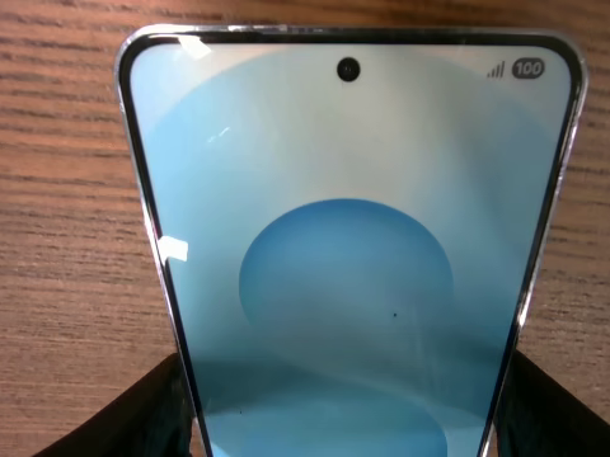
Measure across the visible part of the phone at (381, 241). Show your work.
True span ≈ 7.4 cm
Endpoints: (150, 241), (543, 241)
Apparent span = 543 - 150 = 393 px
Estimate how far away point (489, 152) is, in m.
0.07
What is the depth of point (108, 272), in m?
0.09
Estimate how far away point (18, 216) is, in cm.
8.2
